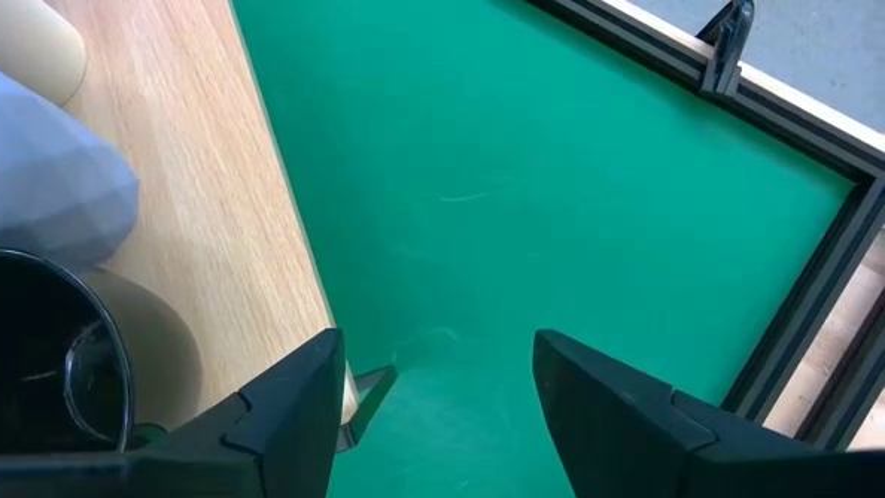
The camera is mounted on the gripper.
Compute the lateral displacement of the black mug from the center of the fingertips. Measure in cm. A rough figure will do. Approximately 18 cm to the left.
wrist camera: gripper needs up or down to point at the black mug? Nudge it down.
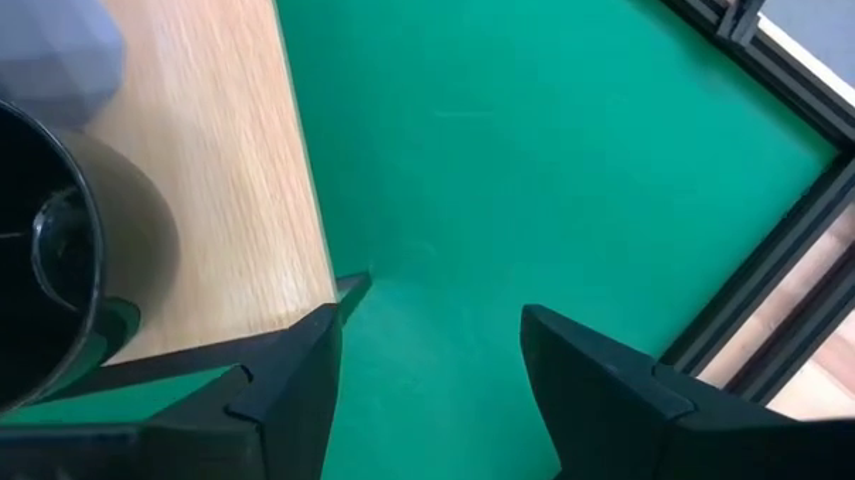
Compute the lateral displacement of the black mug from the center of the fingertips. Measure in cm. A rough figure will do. Approximately 18 cm to the left.
